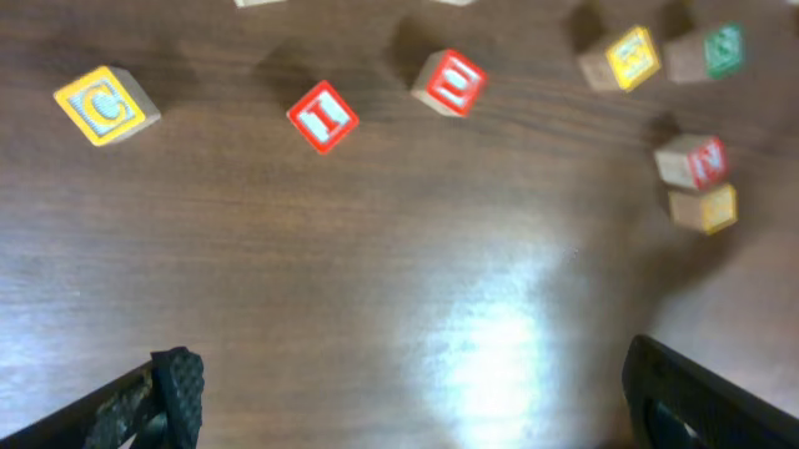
Q1. A person facing the same way as the camera: which side of the block @ (x=106, y=104) is the cube @ (x=692, y=157) on for them, right or left?
(1) left
(2) right
A1. (2)

Q2. After mirroring the image left-to-right, on which side of the gripper, left or right, would the cube @ (x=692, y=157) sit?
(1) right
(2) left
A2. (2)

Q3. If you set aside whichever of the cube @ (x=692, y=157) and the block @ (x=106, y=104) is farther from the camera, is the cube @ (x=692, y=157) what remains?
(1) no
(2) yes
A3. (1)

Q4. If someone wants to set a spoon beside the block @ (x=106, y=104) on the same side as the gripper, which side, right or left, in the camera's view should they use?
(1) left
(2) right
A4. (2)

